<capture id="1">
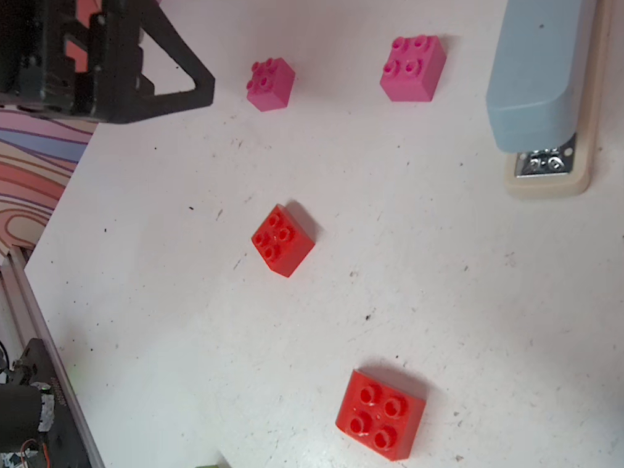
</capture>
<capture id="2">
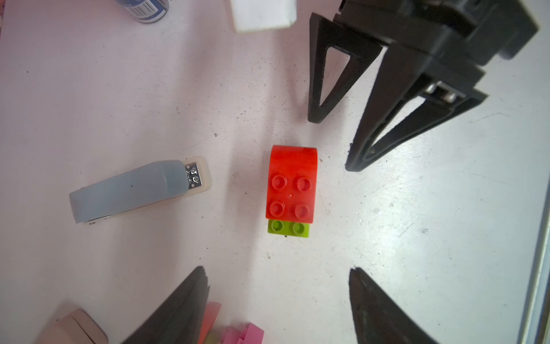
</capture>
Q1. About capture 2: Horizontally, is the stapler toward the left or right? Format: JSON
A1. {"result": "left"}

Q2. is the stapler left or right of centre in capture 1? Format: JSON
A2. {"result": "right"}

